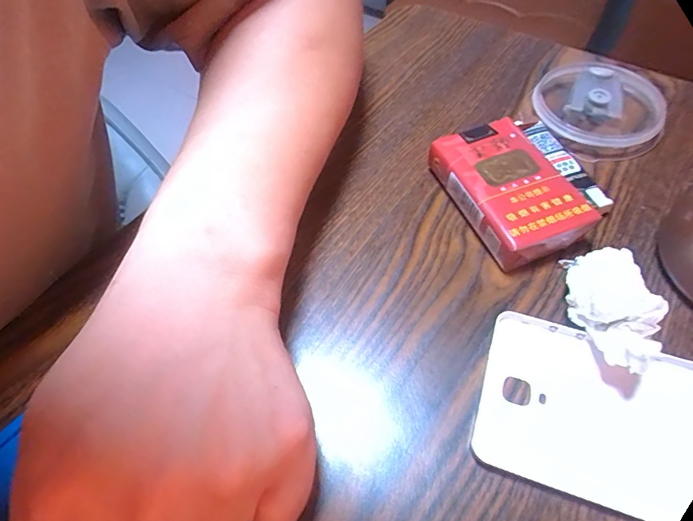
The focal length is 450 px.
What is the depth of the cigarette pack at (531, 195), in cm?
25.2
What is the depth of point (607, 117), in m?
0.283
